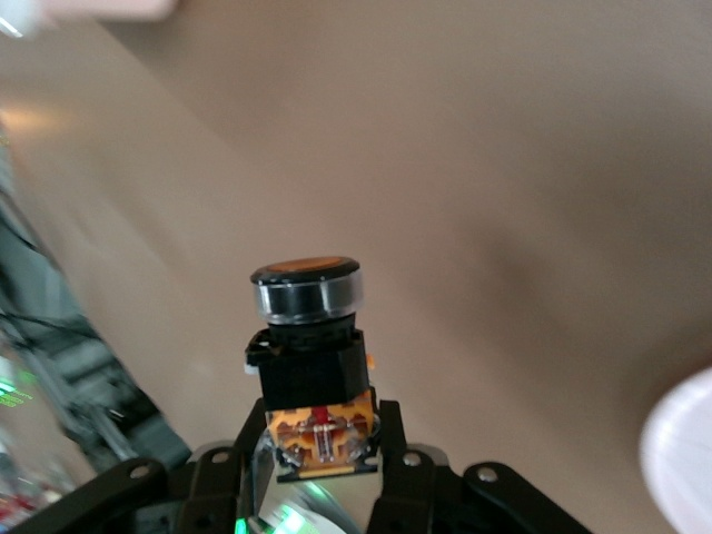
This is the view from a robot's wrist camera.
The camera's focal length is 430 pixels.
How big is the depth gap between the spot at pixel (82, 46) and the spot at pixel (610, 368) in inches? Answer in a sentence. Subtracting the depth of the spot at pixel (610, 368) from that of the spot at pixel (82, 46) gives 10.0 in.
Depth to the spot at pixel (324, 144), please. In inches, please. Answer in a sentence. Relative to the camera, the spot at pixel (324, 144) sits at a depth of 15.3 in.
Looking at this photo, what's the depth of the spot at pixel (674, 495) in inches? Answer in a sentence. The camera sees the spot at pixel (674, 495) at a depth of 11.6 in.
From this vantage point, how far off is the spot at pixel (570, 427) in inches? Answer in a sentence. The spot at pixel (570, 427) has a depth from the camera of 13.4 in.
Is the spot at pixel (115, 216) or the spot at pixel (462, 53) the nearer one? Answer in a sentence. Of the spot at pixel (115, 216) and the spot at pixel (462, 53), the shallower in depth is the spot at pixel (462, 53).
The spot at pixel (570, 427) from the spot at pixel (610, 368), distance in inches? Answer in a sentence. The segment joining the spot at pixel (570, 427) and the spot at pixel (610, 368) has a length of 2.6 in.
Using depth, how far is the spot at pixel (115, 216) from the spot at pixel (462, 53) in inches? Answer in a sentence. The spot at pixel (115, 216) and the spot at pixel (462, 53) sit about 22.8 in from each other.
